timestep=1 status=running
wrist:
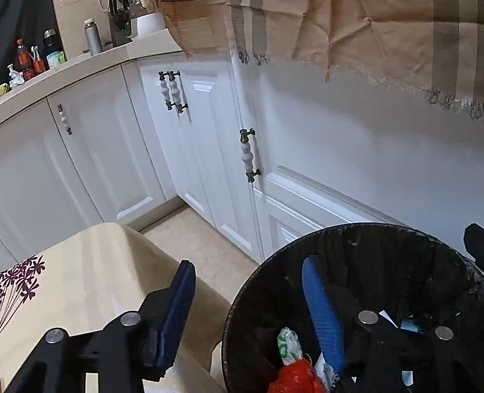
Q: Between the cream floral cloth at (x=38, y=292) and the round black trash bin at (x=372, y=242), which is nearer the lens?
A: the cream floral cloth
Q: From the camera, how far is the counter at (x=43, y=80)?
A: roughly 0.653 meters
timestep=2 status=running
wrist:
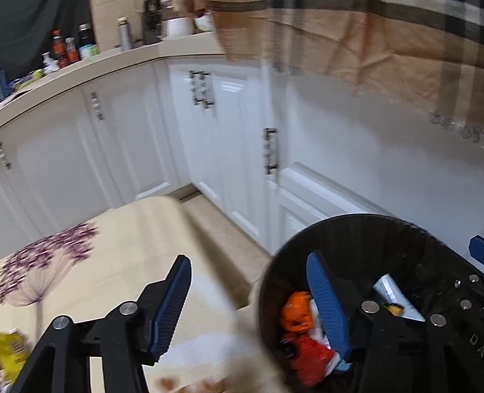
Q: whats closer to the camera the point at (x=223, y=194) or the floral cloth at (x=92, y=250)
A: the floral cloth at (x=92, y=250)
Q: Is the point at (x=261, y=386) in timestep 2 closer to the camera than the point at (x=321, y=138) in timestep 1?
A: yes
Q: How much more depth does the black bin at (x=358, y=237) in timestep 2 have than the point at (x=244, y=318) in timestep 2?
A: roughly 0.168 meters
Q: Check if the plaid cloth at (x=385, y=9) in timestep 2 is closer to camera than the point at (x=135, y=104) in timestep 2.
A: yes
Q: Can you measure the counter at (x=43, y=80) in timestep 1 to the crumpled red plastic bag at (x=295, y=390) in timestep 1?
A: roughly 1.020 meters
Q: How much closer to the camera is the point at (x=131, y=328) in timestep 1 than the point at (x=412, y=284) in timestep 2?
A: 0.232 meters
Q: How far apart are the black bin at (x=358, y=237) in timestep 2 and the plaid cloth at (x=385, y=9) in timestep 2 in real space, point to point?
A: roughly 0.315 meters
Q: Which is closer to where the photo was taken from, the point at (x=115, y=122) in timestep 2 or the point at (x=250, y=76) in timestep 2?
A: the point at (x=250, y=76) in timestep 2
